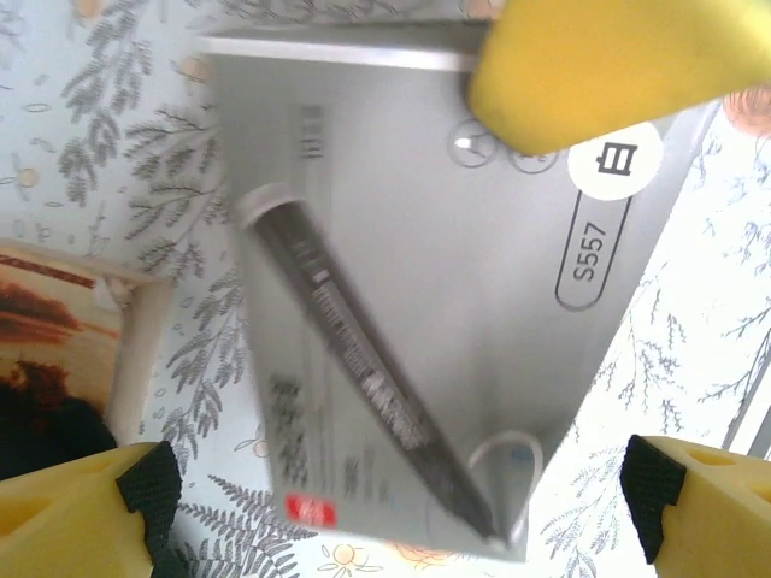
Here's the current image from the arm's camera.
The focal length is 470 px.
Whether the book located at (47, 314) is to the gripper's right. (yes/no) no
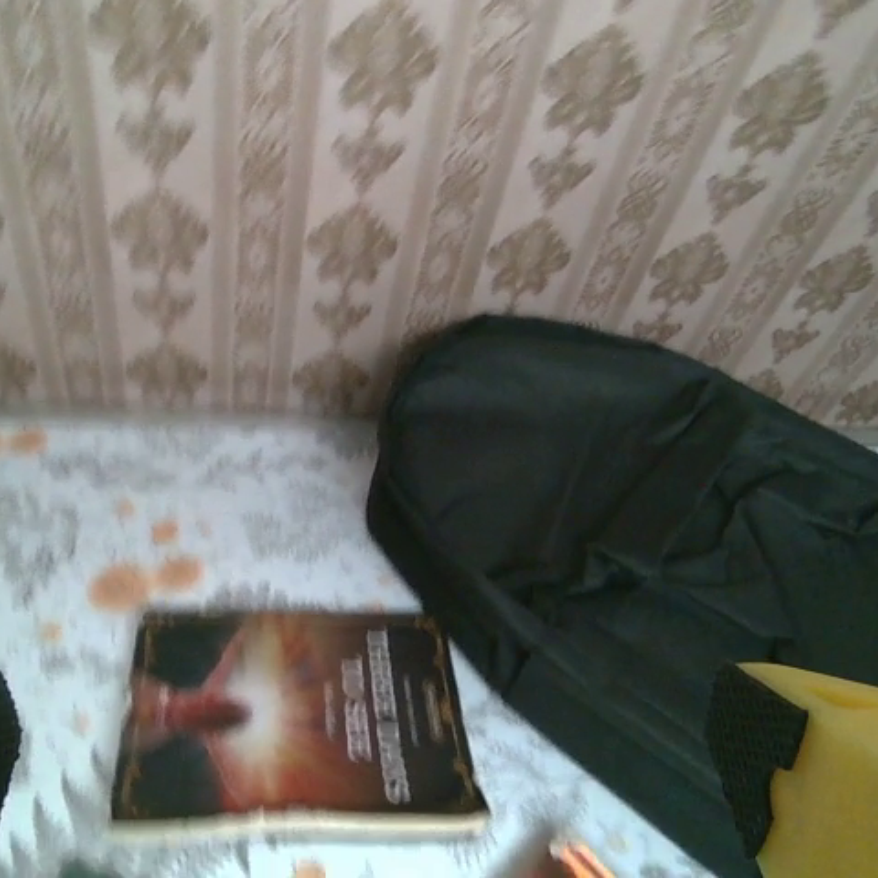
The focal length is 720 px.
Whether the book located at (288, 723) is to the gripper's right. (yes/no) no
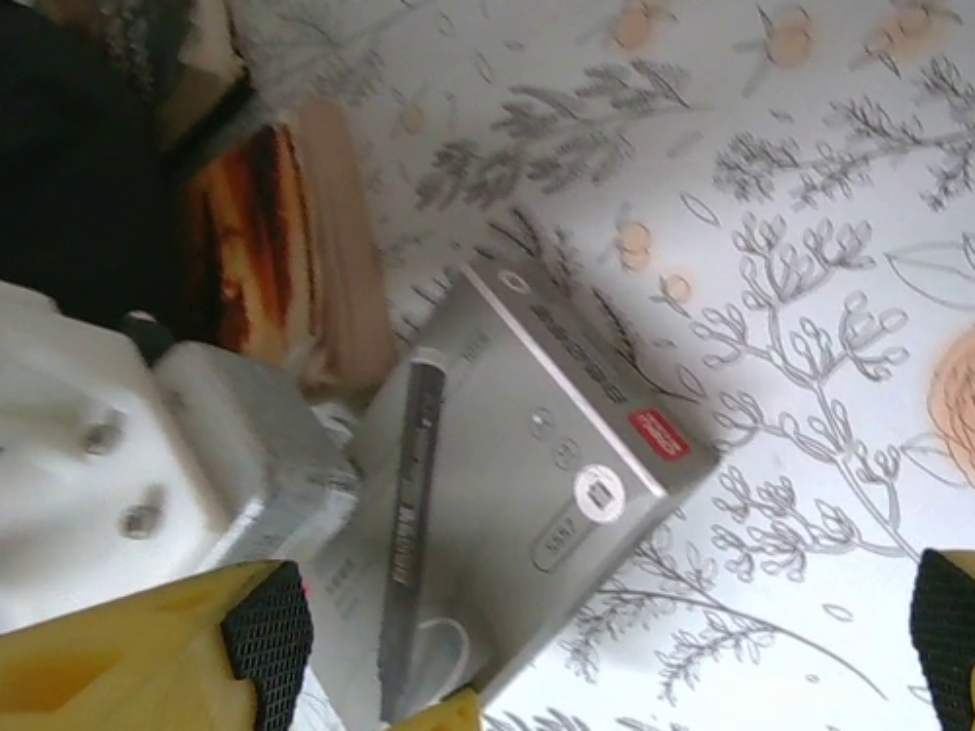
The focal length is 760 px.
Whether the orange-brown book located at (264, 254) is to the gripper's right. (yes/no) no
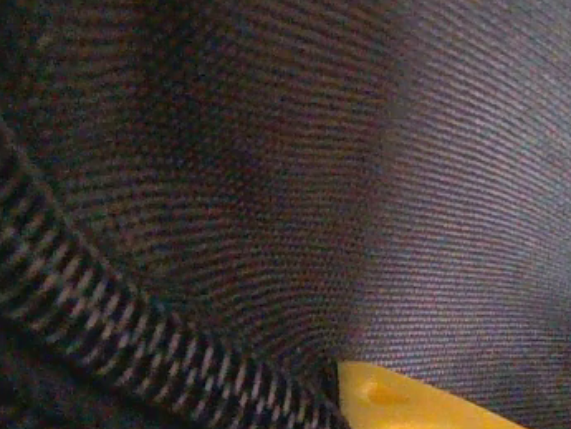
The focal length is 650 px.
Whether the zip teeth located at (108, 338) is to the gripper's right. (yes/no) no
